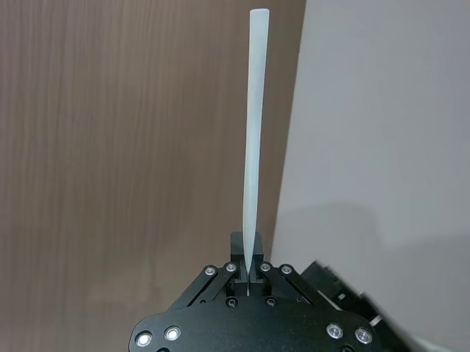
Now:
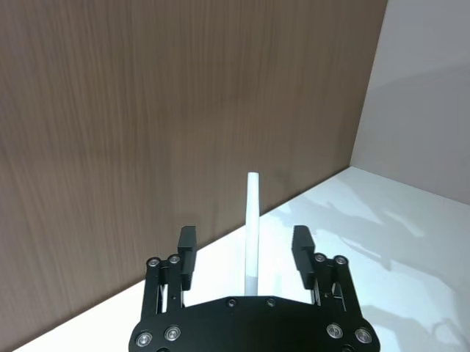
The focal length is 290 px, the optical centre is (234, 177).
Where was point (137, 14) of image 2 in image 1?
[56, 211]
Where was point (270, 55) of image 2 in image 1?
[174, 217]
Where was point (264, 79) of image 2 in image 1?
[169, 236]
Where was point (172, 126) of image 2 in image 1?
[78, 291]
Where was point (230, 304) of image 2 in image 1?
on the gripper
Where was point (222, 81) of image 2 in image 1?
[129, 245]
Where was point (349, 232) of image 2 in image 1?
out of view
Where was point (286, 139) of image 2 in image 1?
[191, 278]
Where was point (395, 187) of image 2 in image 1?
hidden
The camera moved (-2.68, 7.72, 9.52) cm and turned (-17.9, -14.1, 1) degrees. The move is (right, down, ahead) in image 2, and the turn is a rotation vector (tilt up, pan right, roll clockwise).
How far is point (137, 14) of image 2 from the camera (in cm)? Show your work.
Match in image 1: (56, 211)
Lens distortion: small
With the camera's turn undone = (56, 211) rotated by (17.9, 14.1, -1) degrees = (142, 123)
Disparity in y = 123 − 14 = 109 px
Pixels from centre = 123 − 177 = -54 px
Depth = (focal length × move down − pixels from centre × move ahead) ÷ disparity = (290 × 7.72 − (-54) × 9.52) ÷ 109 = (2238.8 − (-514.08)) ÷ 109 = 2752.88 ÷ 109 = 25.3 cm
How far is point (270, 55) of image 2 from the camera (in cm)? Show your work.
Match in image 1: (174, 217)
Lens distortion: small
With the camera's turn undone = (174, 217) rotated by (17.9, 14.1, -1) degrees = (247, 126)
Disparity in y = 126 − 55 = 71 px
Pixels from centre = 126 − 177 = -51 px
Depth = (focal length × move down − pixels from centre × move ahead) ÷ disparity = (290 × 7.72 − (-51) × 9.52) ÷ 71 = (2238.8 − (-485.52)) ÷ 71 = 2724.32 ÷ 71 = 38.4 cm
